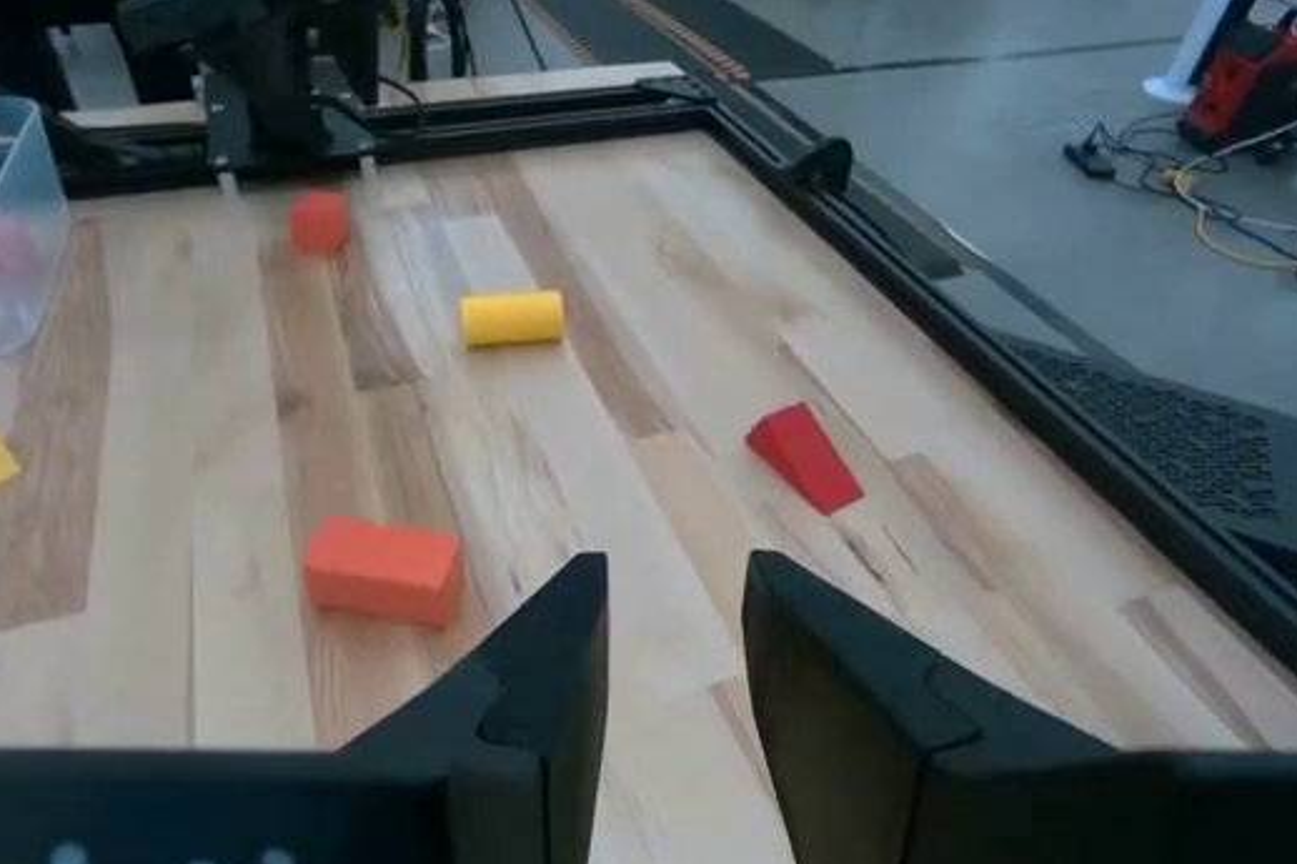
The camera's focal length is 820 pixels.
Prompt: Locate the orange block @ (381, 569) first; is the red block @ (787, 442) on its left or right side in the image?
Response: Right.

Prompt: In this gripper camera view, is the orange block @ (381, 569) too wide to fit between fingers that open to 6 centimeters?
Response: No.

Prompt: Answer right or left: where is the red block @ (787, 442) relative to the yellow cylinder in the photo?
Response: Right.

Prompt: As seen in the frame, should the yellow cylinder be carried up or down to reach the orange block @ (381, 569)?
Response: Down.

